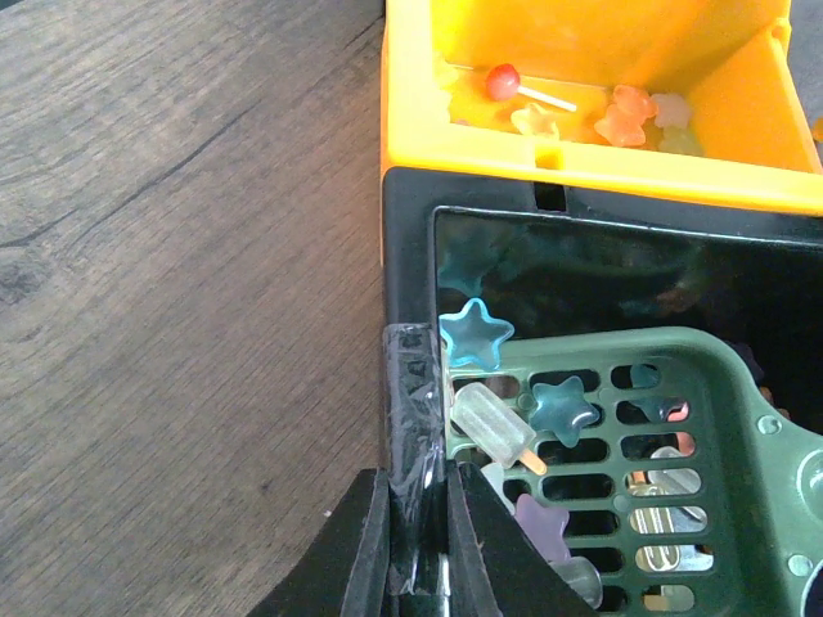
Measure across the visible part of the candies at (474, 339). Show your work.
Physical size: about 1.9 cm
Endpoints: (471, 365), (479, 298)
Apparent size = sqrt((479 - 471)^2 + (365 - 298)^2) = 67 px
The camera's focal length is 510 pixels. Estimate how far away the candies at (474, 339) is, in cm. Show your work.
Distance = focal length * physical size / apparent size = 510 * 1.9 / 67 = 14.5 cm
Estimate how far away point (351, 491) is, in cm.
8.0
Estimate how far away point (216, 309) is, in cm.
16.3
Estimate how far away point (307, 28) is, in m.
0.21
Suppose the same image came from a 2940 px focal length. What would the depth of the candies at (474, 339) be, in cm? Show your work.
Distance = focal length * physical size / apparent size = 2940 * 1.9 / 67 = 83.4 cm
